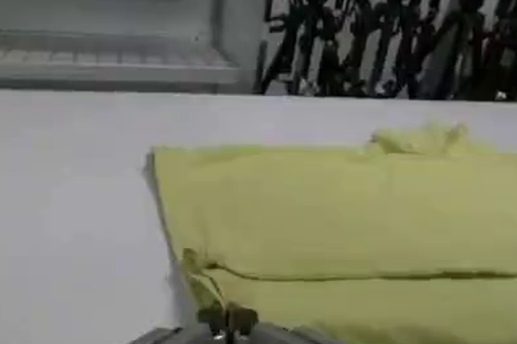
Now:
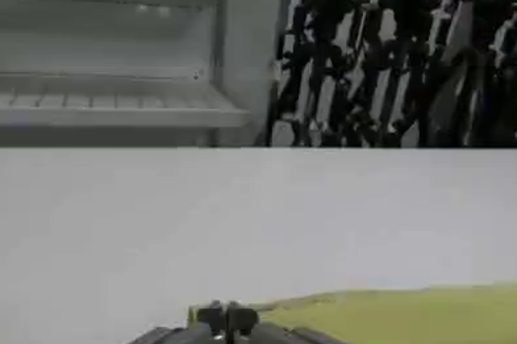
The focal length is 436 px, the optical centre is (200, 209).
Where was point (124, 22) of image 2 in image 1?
out of view
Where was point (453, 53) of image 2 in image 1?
[443, 16]
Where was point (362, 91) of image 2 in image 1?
[353, 52]
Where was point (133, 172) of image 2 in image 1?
[129, 110]
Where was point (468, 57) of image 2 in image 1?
[458, 20]
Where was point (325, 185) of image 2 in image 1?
[286, 123]
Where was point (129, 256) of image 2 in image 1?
[121, 163]
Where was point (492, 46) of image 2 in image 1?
[480, 10]
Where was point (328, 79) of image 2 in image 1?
[317, 40]
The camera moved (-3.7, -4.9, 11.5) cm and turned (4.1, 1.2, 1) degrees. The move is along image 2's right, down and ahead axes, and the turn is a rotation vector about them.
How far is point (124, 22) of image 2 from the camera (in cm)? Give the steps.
Match in image 1: out of view, so can't triangulate
Depth ≈ 122.2 cm
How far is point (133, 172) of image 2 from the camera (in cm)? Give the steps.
Match in image 1: (129, 110)
Lens distortion: small
Corrected for the turn = (129, 110) rotated by (-4.1, -1.2, -1) degrees = (119, 143)
Parallax in y = 143 - 172 = -29 px
Pixels from centre = 143 - 209 = -66 px
Depth = (focal length * move down - pixels from centre * move ahead) / parallax = (436 * (-4.9) - (-66) * 11.5) / (-29) = (-2136.4 - (-759)) / (-29) = -1377.4 / (-29) = 47.5 cm
